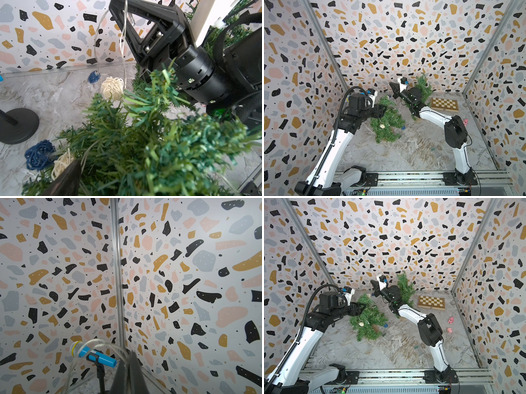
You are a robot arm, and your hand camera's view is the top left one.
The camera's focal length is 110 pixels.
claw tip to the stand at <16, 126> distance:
42 centimetres.
